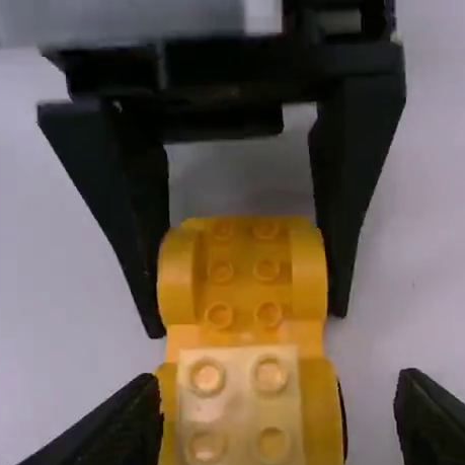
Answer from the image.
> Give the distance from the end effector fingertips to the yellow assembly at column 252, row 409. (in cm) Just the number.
1.4
